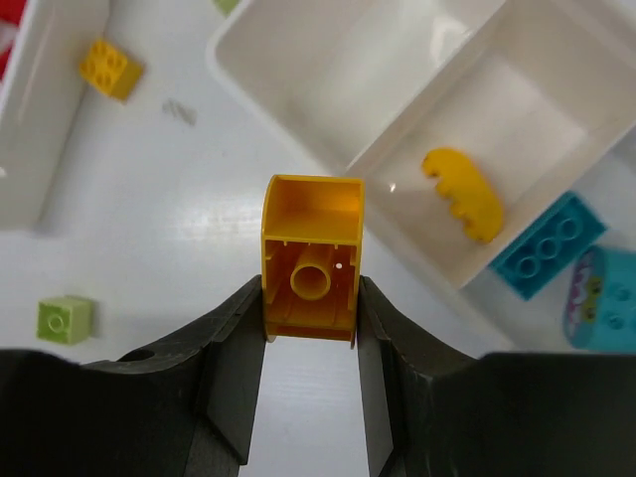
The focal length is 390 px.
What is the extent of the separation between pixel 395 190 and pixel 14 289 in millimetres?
330

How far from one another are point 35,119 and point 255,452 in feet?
0.971

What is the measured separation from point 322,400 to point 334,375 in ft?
0.073

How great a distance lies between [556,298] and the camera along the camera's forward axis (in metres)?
0.254

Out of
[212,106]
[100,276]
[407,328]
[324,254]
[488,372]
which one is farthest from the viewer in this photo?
[100,276]

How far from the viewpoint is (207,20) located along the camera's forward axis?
288 mm

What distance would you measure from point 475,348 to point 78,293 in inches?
12.35

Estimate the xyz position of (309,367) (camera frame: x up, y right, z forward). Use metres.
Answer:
(-0.097, -0.013, 0.287)

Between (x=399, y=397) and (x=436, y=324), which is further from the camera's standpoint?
(x=436, y=324)

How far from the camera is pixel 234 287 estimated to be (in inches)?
11.59

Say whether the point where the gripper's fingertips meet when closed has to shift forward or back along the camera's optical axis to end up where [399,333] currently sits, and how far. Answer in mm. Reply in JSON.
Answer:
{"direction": "back", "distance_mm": 59}

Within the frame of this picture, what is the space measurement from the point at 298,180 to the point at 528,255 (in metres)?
0.167

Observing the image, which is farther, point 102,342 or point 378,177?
point 102,342

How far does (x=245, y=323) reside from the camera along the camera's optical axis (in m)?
0.105

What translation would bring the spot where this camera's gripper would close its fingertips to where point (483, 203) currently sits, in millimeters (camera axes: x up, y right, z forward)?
(38, 96, 76)

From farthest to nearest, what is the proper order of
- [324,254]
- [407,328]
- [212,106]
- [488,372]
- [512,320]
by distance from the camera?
[212,106] → [512,320] → [324,254] → [407,328] → [488,372]

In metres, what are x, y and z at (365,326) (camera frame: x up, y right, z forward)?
(-0.024, 0.010, 0.104)

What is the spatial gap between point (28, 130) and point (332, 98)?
21.9 cm

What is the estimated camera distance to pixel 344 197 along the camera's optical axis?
0.451ft

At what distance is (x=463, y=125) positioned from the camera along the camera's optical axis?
0.259 m

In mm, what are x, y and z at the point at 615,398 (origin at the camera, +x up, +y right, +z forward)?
(-13, 23, 31)

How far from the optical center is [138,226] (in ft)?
1.005

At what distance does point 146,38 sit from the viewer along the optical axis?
297 millimetres

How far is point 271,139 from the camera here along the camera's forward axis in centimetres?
28.4

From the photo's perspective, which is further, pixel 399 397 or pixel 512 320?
pixel 512 320

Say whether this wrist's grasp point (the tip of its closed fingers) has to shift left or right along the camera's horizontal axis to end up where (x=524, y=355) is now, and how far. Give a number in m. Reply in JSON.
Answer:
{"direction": "right", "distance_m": 0.023}

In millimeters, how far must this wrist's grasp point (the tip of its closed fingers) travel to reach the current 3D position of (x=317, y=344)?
148
